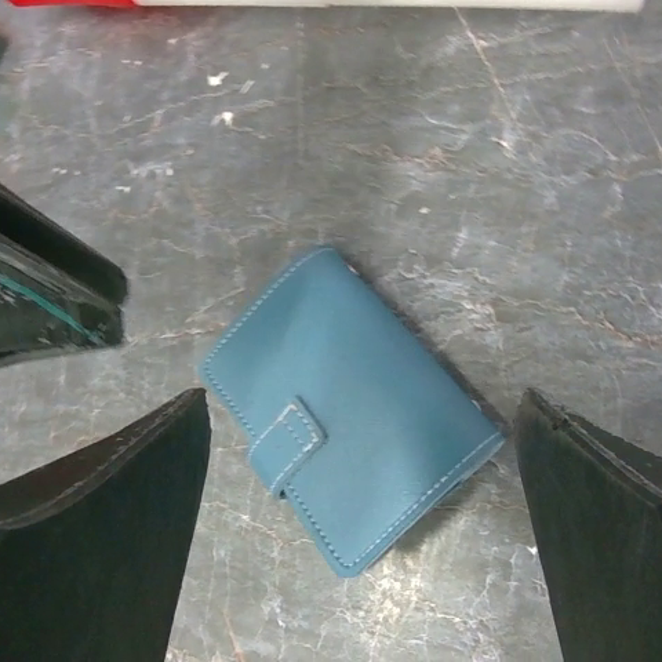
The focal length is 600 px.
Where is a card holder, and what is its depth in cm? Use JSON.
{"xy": [368, 430], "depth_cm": 20.7}
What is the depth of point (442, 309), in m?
0.22
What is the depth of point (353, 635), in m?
0.22
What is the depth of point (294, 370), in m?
0.22
